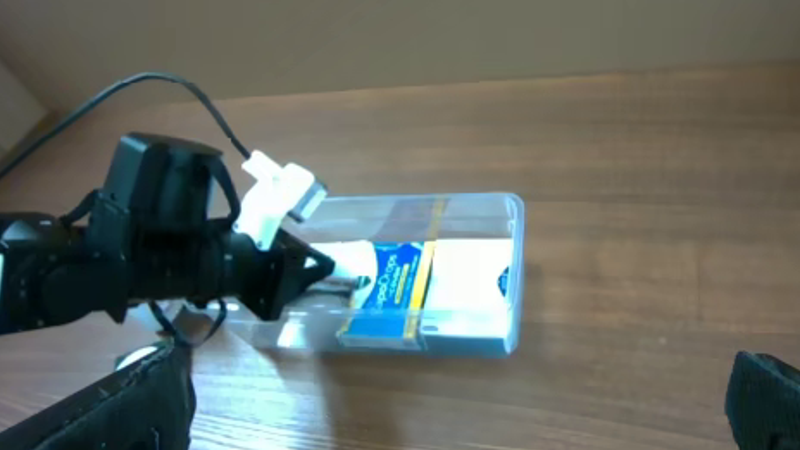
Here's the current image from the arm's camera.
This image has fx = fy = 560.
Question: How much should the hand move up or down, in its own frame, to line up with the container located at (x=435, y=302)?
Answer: 26.1cm down

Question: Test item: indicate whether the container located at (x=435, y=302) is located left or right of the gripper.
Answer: Left

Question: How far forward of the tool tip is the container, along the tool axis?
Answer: Approximately 35.6cm

